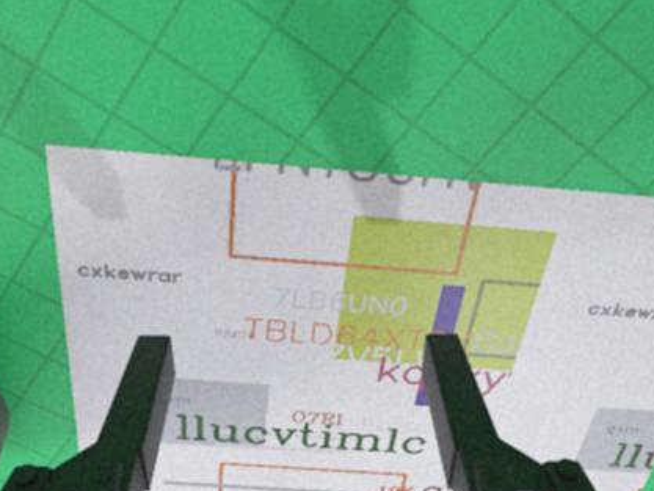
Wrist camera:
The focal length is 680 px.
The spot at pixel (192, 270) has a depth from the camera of 0.204 m.
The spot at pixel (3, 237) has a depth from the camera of 0.196 m.
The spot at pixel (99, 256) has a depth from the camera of 0.200 m.
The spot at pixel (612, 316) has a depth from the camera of 0.217 m.
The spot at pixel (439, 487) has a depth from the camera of 0.259 m.
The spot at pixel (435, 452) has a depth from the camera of 0.249 m.
